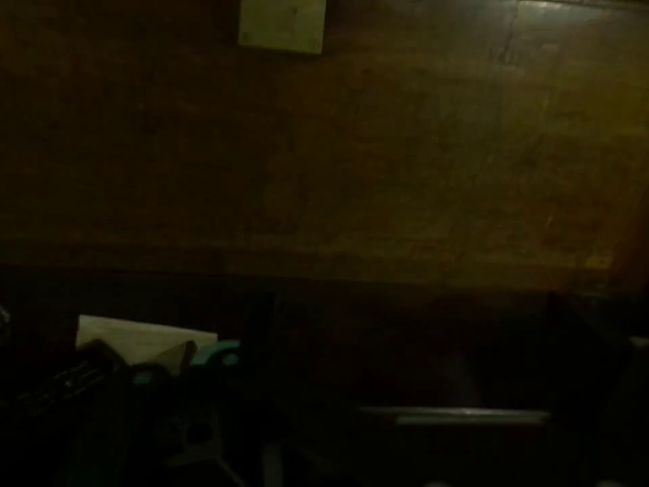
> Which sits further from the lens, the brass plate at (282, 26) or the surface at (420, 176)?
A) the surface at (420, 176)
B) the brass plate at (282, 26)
A
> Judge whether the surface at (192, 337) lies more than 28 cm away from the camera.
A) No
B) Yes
B
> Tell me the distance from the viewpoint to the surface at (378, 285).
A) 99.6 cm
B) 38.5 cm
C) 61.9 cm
C
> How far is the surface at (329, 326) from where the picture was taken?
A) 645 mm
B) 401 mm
A
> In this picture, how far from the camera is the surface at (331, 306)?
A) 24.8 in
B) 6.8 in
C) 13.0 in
A
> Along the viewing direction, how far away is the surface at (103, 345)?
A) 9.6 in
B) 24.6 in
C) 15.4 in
B
